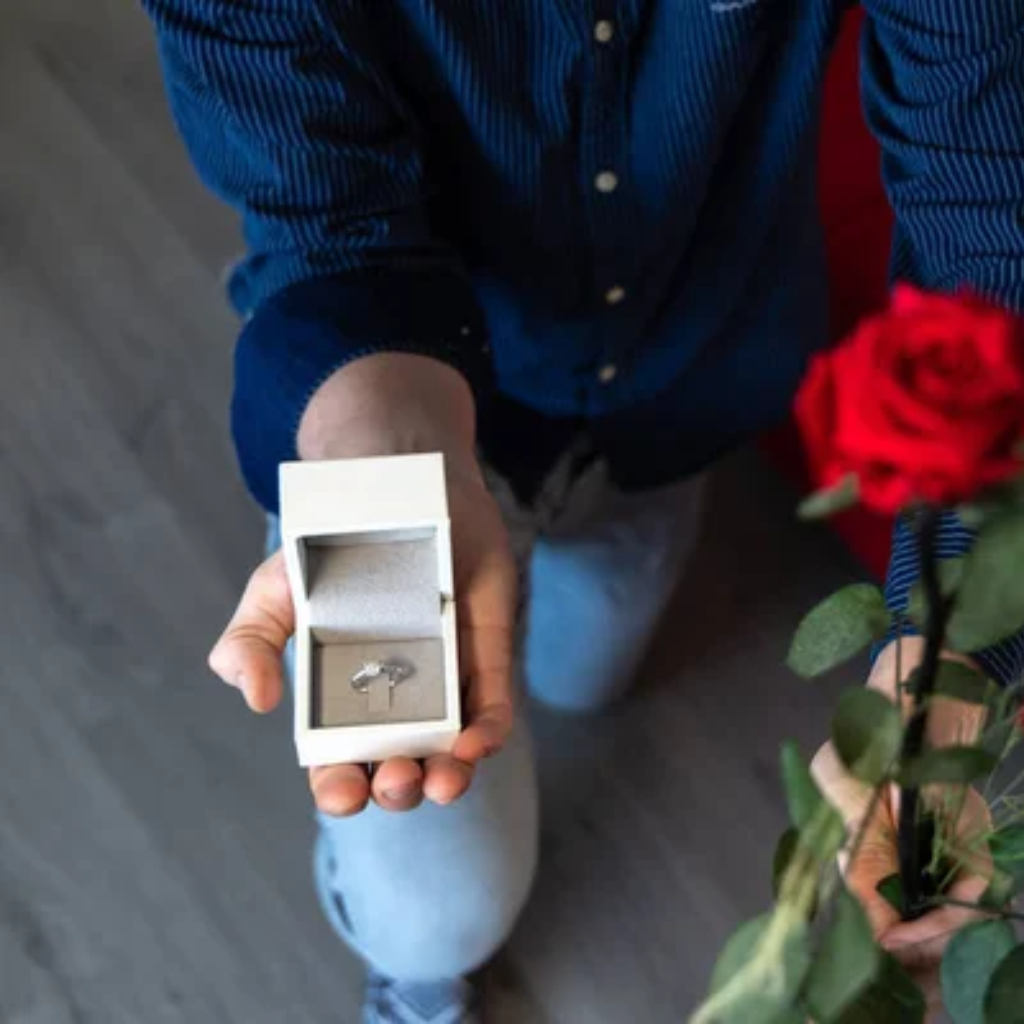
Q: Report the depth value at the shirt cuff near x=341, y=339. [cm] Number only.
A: 97.2
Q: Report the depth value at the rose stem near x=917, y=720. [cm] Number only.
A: 70.0
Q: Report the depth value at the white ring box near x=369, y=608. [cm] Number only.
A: 93.3
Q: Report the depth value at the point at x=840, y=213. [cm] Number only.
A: 131.1
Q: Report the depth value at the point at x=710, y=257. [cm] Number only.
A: 113.9
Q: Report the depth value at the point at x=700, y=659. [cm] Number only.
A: 145.0
